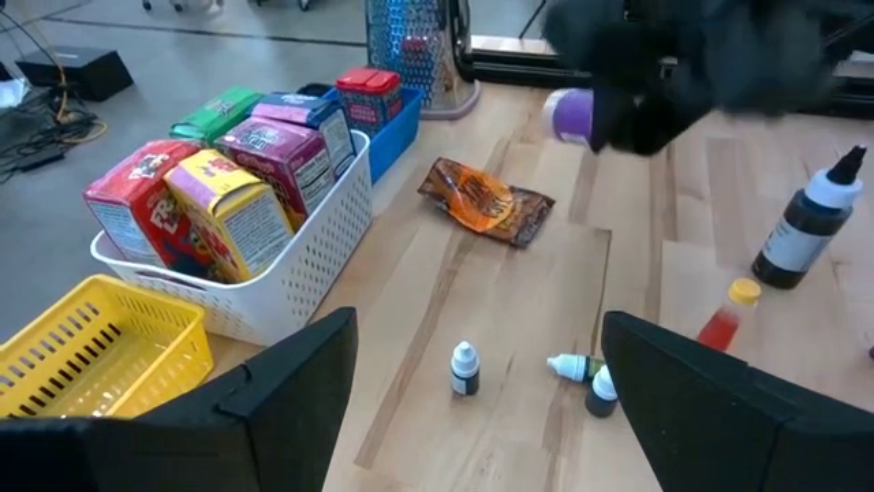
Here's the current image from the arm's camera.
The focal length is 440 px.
[request] To keep a tool well away from the tall dark bottle at (x=817, y=212), on which side of the orange-brown packet at (x=501, y=211) should it wait, right or left in the image?
[reply] left
[request] Suppose the image is mirrored so that its top and bottom trade places. Is the white bin at (x=262, y=308) then on the right or left side?
[reply] left
[request] The tall dark bottle at (x=817, y=212) is not as close as the orange-brown packet at (x=501, y=211) to which side edge of the photo, left or right?
[reply] left
